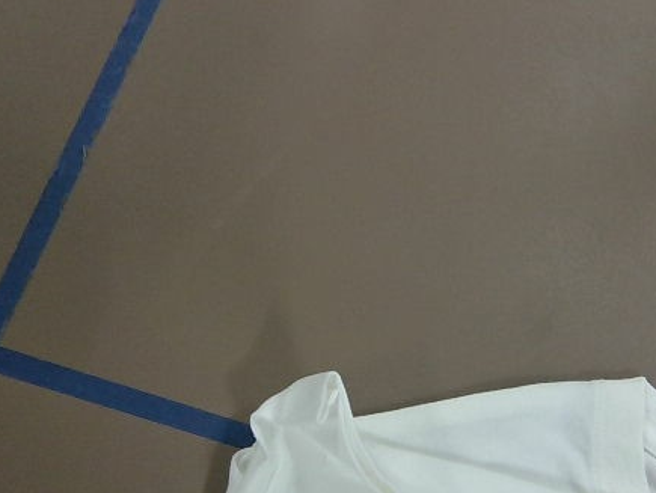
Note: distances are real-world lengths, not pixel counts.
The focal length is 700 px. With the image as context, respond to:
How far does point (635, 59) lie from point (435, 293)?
0.588 ft

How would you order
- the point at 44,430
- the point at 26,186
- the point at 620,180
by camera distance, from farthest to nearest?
the point at 620,180
the point at 26,186
the point at 44,430

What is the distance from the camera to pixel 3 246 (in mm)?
292

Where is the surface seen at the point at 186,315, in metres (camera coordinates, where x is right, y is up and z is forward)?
(-0.059, -0.029, 0.297)

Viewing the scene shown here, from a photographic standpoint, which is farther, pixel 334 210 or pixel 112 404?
pixel 334 210

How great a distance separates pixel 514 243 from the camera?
1.090ft

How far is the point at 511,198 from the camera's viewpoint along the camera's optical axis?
338 millimetres

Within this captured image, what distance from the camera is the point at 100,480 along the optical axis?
0.275 m

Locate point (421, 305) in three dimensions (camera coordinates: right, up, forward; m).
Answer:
(0.042, -0.027, 0.316)

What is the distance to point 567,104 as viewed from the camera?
1.175ft

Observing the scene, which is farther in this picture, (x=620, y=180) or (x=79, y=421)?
(x=620, y=180)

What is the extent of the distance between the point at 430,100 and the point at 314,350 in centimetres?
13.6

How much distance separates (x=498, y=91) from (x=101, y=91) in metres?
0.188

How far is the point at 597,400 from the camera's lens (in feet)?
1.036

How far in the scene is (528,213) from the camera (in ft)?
1.108

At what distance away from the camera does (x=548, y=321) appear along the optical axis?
12.77 inches

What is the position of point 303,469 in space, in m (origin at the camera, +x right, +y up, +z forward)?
(-0.010, -0.091, 0.284)

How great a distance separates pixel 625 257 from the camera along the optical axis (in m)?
0.341

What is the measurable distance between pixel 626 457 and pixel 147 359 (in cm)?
21.7

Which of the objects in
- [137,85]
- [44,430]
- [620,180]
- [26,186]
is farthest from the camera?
[620,180]

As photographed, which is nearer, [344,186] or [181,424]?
[181,424]

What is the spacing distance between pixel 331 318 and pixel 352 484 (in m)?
0.070

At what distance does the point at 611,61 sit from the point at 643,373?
167mm
